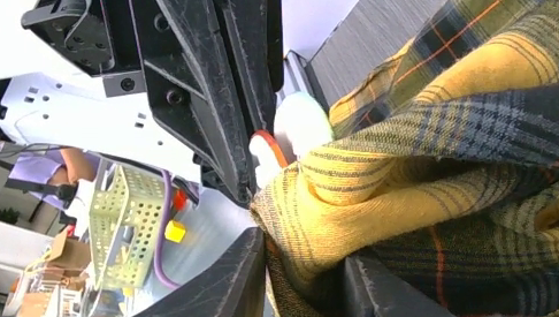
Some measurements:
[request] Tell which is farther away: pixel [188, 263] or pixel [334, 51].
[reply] pixel [188, 263]
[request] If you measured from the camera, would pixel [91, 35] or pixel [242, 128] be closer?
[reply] pixel [242, 128]
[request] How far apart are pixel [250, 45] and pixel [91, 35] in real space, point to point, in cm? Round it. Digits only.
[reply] 19
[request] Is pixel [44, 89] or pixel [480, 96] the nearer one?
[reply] pixel [480, 96]
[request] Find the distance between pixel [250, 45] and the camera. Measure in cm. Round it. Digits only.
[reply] 16
